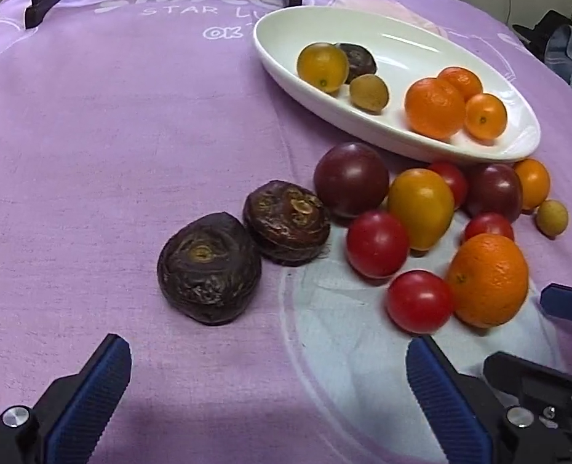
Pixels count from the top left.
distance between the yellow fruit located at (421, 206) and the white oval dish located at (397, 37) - 277 mm
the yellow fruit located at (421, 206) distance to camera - 176 mm
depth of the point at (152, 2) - 379 mm
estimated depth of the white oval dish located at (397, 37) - 361 mm
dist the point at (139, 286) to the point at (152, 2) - 389 mm
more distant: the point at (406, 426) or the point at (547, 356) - The point at (547, 356)
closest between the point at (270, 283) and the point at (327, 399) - The point at (327, 399)
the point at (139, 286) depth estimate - 158 mm
